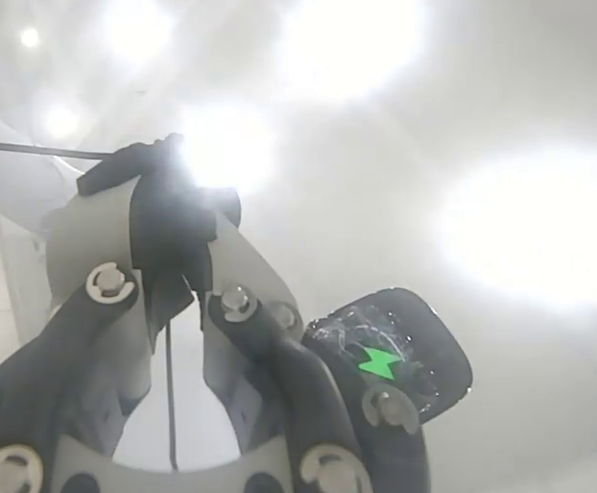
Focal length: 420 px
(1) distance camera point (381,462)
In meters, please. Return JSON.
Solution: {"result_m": 0.078}
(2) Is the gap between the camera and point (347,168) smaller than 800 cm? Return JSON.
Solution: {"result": true}
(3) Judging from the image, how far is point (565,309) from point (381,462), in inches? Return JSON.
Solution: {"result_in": 198.0}
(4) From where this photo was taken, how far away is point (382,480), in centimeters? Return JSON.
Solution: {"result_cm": 7.6}
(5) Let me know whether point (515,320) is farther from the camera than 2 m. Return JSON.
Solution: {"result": true}
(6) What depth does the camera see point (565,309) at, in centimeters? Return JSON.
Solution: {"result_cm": 460.1}
